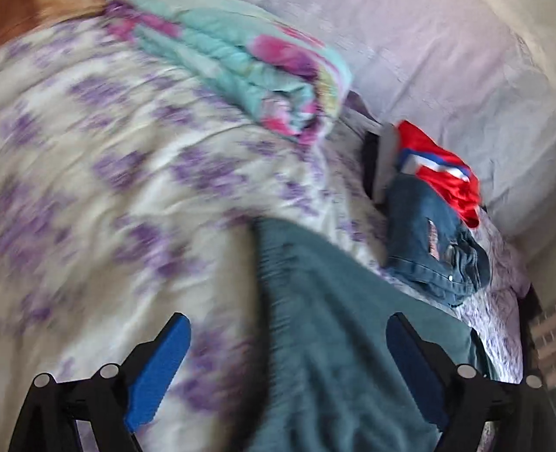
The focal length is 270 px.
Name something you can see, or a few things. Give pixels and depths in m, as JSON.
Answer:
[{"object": "bed", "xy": [73, 177], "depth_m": 0.142}, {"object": "folded jeans", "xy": [428, 243], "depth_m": 0.330}]

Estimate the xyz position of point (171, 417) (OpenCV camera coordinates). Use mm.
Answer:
(-50, 86, 93)

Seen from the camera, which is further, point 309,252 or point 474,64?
point 474,64

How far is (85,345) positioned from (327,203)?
29.0 centimetres

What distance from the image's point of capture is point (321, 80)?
1.011ft

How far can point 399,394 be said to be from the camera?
17.8 centimetres

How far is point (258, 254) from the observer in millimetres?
184

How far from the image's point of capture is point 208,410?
103 mm

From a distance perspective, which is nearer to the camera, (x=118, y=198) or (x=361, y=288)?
(x=118, y=198)

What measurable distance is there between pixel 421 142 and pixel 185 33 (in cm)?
46.5

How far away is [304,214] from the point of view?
25.9 centimetres

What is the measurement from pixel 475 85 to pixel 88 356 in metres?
0.904

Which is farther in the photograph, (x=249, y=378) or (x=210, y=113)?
(x=210, y=113)

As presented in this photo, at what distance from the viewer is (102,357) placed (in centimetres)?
9.5

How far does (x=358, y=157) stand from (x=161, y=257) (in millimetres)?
492

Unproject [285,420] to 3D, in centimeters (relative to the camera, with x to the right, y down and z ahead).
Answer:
(0.3, 10.0, 11.2)

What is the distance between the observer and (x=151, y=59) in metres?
0.285

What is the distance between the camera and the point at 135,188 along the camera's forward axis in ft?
0.557
